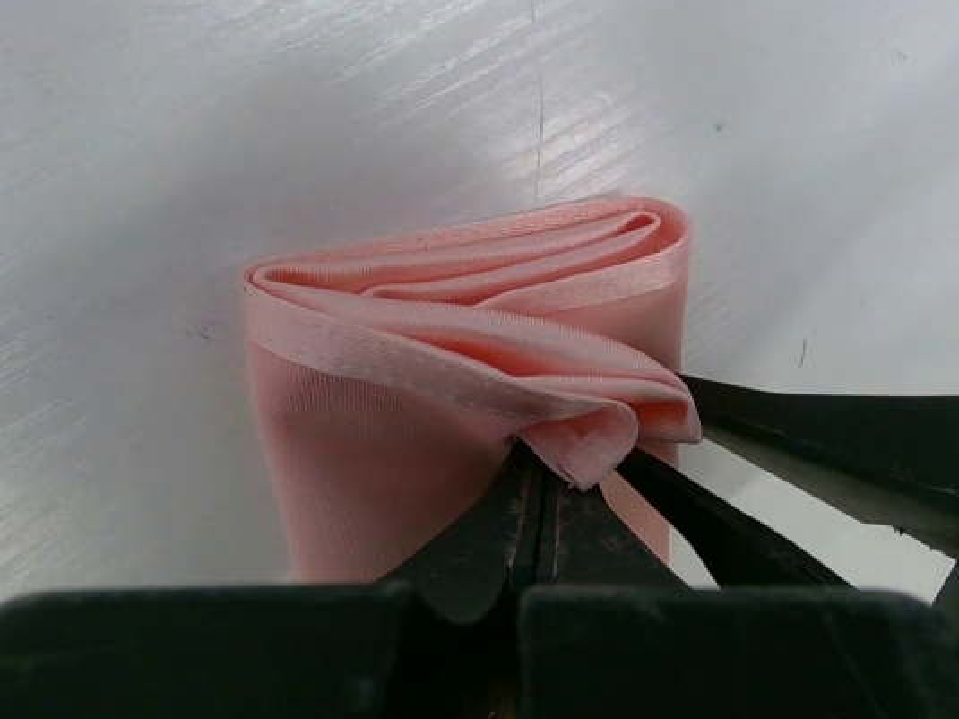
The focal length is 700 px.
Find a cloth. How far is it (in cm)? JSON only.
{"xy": [404, 354], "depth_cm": 11.0}
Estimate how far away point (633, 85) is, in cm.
13.5
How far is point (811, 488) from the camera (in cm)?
12.9
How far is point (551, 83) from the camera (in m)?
0.125
